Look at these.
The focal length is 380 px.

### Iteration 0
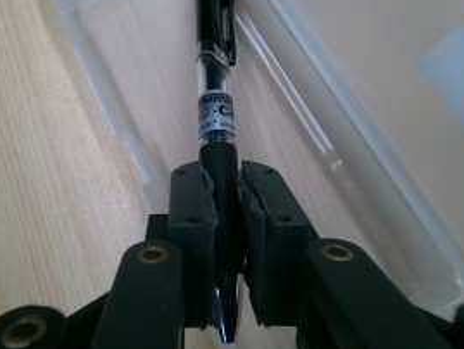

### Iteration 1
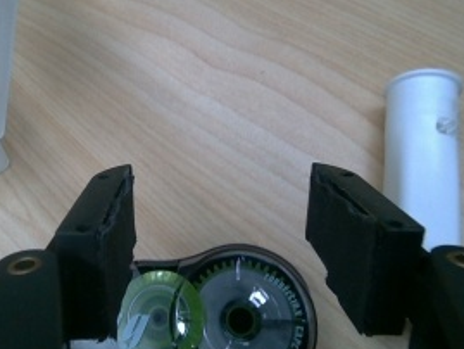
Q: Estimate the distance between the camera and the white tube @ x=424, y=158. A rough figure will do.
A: I'd estimate 0.14 m.
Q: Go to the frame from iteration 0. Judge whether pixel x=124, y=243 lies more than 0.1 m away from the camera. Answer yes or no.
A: Yes.
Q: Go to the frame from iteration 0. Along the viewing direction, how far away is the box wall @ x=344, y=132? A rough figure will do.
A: Somewhere near 0.15 m.
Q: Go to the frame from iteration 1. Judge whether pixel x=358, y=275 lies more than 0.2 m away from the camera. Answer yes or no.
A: No.
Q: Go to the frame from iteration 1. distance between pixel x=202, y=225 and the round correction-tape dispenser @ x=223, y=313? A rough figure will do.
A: Estimated: 0.06 m.
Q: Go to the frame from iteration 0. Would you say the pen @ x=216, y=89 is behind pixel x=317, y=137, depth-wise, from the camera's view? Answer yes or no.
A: No.
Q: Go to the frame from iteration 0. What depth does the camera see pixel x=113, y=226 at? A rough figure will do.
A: Maybe 0.14 m.
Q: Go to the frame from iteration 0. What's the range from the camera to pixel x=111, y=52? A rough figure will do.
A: Depth: 0.16 m.
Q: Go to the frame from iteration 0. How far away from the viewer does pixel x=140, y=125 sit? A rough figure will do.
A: Approximately 0.15 m.
